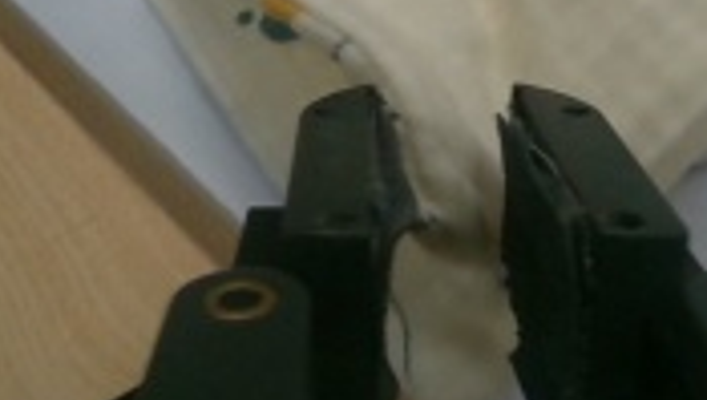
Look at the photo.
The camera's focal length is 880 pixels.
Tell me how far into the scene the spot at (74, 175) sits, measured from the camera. 17.9 centimetres
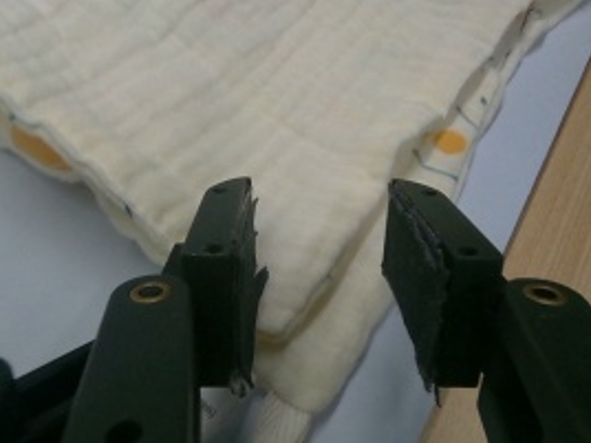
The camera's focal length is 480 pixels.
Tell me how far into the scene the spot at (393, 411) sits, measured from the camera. 11.1 centimetres
